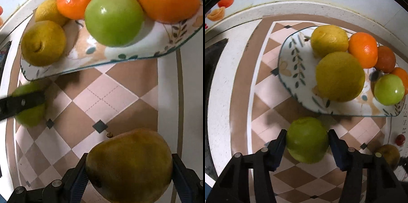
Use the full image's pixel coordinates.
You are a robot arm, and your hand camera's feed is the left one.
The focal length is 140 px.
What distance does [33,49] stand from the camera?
0.140 meters

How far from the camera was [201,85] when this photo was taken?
105mm

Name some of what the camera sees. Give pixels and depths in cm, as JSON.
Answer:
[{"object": "brownish pear", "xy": [128, 168], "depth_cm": 6.9}]

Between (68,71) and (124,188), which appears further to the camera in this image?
(68,71)

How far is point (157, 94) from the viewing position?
0.124m

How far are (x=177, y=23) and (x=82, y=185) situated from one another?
0.558 feet

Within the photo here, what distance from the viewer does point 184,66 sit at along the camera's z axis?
0.115 metres

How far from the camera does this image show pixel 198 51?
0.361 feet

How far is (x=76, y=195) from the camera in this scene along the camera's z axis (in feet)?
0.228

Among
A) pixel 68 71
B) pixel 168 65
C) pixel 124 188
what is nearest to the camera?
pixel 124 188

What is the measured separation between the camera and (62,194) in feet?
0.211

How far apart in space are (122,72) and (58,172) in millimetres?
154

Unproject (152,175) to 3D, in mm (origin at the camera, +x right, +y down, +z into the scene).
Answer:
(28, 42, 67)

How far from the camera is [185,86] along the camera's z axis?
0.112m

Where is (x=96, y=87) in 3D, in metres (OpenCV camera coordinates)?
(-0.006, -0.016, 0.157)

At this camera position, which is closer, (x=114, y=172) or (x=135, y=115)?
(x=114, y=172)

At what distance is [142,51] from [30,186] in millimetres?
284

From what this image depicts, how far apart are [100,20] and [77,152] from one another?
0.140 m
